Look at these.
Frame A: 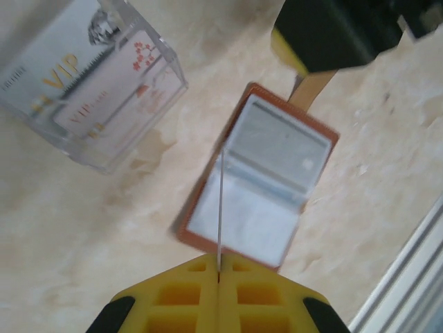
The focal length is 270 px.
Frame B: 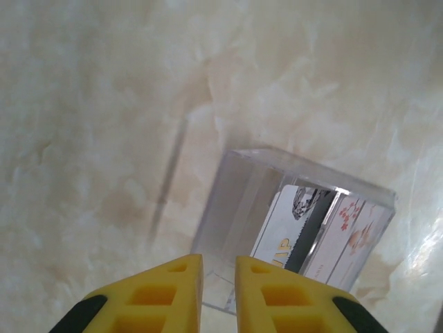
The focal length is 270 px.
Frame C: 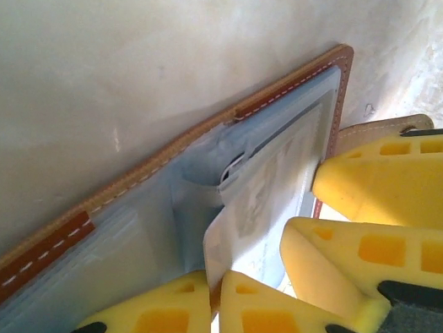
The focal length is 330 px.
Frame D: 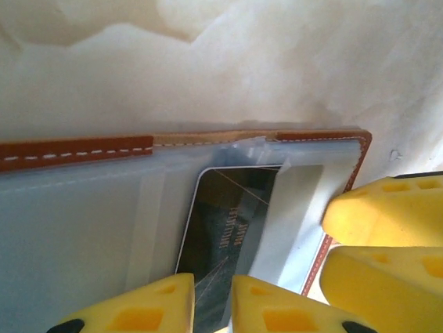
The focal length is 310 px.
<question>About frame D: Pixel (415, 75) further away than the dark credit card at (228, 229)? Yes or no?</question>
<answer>yes</answer>
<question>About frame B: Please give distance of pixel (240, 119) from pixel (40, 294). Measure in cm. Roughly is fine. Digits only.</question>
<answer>29</answer>
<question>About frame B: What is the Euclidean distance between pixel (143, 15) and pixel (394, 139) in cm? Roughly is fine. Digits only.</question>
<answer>21</answer>
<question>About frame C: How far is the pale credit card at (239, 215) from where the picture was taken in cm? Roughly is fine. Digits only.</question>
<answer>9</answer>
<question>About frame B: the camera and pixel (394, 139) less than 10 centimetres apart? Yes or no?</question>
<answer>no</answer>
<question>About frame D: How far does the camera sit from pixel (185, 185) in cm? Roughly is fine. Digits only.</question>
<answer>8</answer>
